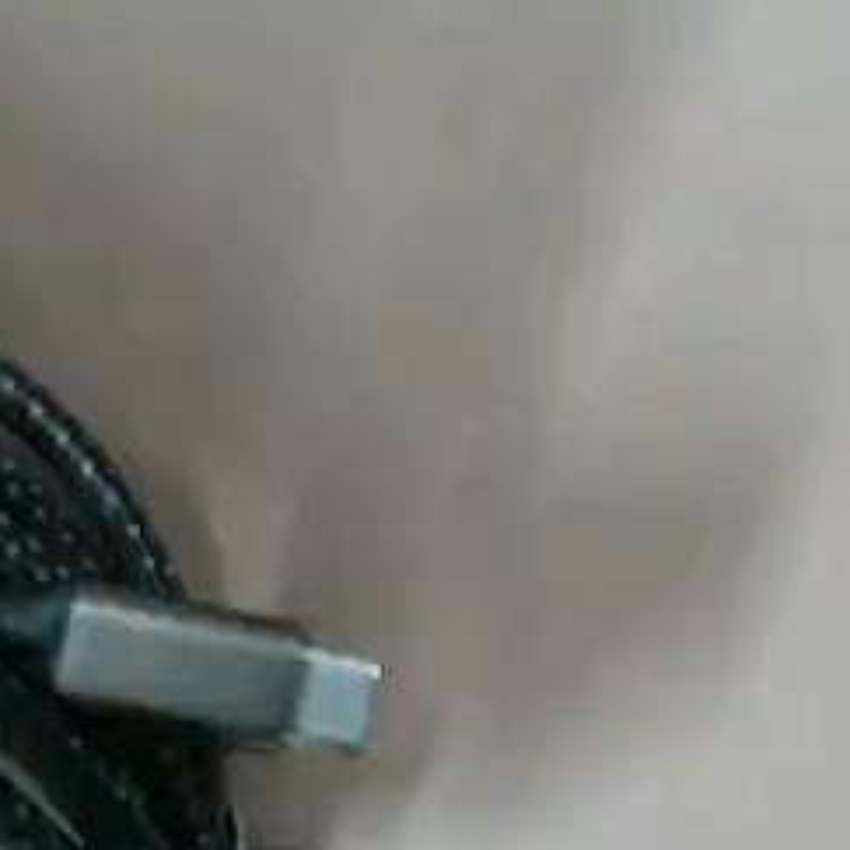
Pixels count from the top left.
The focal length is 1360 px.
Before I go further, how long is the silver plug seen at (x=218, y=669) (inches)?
About 1.1 in

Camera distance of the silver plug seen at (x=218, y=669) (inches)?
About 4.5 in

